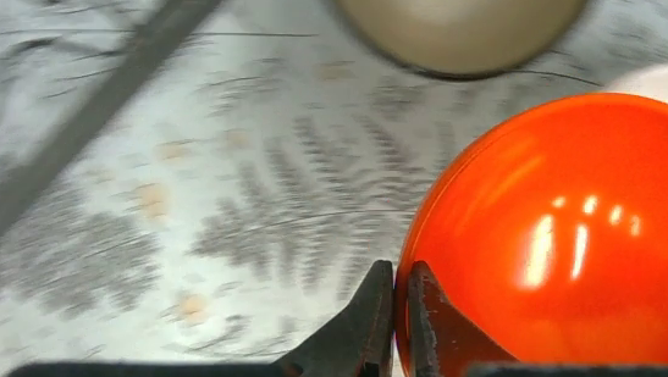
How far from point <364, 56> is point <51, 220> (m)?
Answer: I get 0.175 m.
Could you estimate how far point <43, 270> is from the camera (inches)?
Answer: It's about 11.1 in away.
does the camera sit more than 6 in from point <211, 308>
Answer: yes
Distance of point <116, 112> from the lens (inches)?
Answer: It's about 10.8 in away.
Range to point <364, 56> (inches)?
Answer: Maybe 10.6 in.
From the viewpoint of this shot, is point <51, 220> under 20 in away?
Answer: yes
